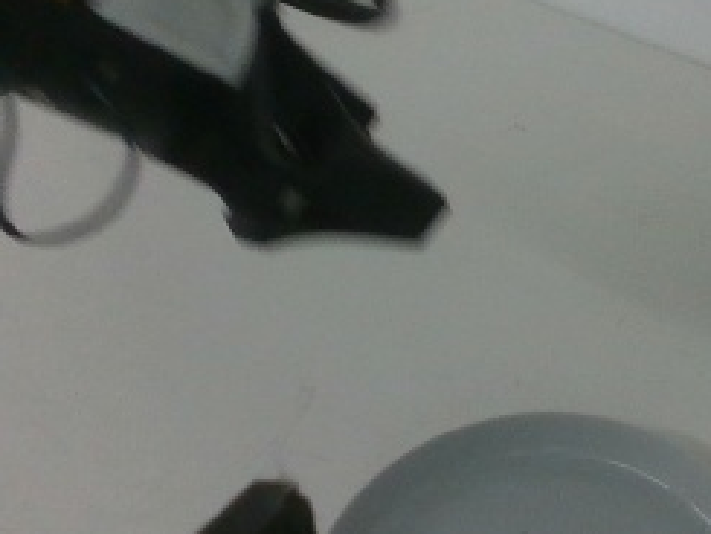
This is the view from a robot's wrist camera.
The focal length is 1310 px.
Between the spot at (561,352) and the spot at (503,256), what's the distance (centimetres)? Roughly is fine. approximately 8 cm
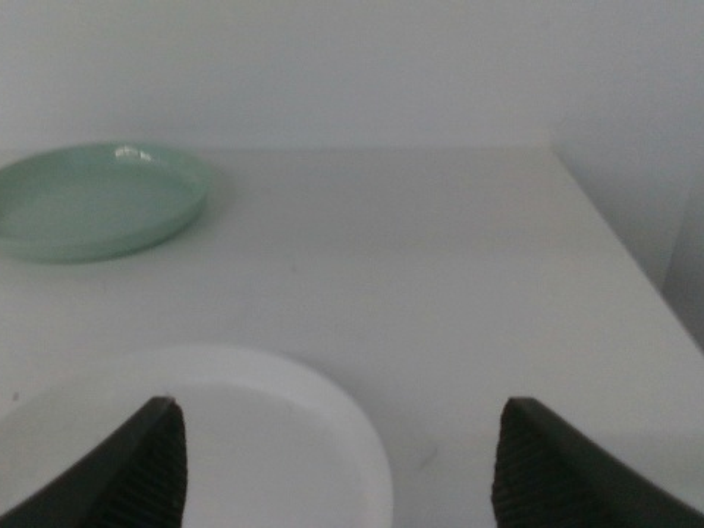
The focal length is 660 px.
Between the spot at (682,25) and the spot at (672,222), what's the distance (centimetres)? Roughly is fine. approximately 19 cm
